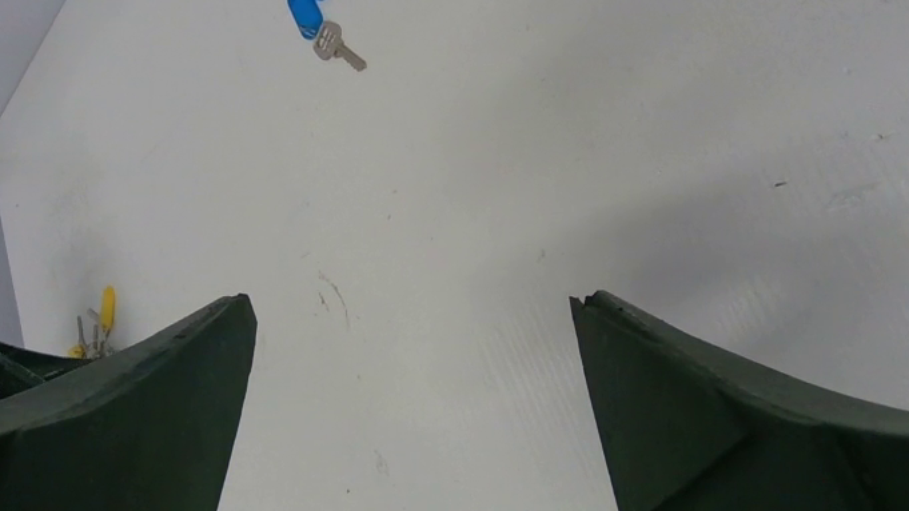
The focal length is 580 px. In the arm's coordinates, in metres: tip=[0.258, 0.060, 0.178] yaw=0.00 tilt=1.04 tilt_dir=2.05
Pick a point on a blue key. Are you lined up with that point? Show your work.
Blue key: at (300, 0)
Going straight down, the gripper lands at: (631, 265)
Offset right in the picture ≈ -0.231 m
Offset up in the picture ≈ 0.184 m
Picture right, in the arm's axes = (cos(yaw), sin(yaw)) = (cos(0.00), sin(0.00)) = (1.000, 0.000)
Picture up, in the arm's axes = (-sin(yaw), cos(yaw)) = (0.000, 1.000)
Move = offset right × picture right + offset up × picture up = -0.231 × (1.000, 0.000) + 0.184 × (0.000, 1.000) = (-0.231, 0.184) m
New position = tip + move = (0.258, 0.060) + (-0.231, 0.184) = (0.027, 0.244) m
Length of the move = √((-0.231)² + 0.184²) = 0.295 m
Lined up (within 0.02 m)? 0.295 ≥ 0.02, so no
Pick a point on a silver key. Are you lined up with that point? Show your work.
Silver key: at (331, 47)
Going straight down, the gripper lands at: (631, 265)
Offset right in the picture ≈ -0.204 m
Offset up in the picture ≈ 0.146 m
Picture right, in the arm's axes = (cos(yaw), sin(yaw)) = (cos(0.00), sin(0.00)) = (1.000, 0.000)
Picture up, in the arm's axes = (-sin(yaw), cos(yaw)) = (0.000, 1.000)
Move = offset right × picture right + offset up × picture up = -0.204 × (1.000, 0.000) + 0.146 × (0.000, 1.000) = (-0.204, 0.146) m
New position = tip + move = (0.258, 0.060) + (-0.204, 0.146) = (0.054, 0.206) m
Length of the move = √((-0.204)² + 0.146²) = 0.251 m
Lined up (within 0.02 m)? 0.251 ≥ 0.02, so no
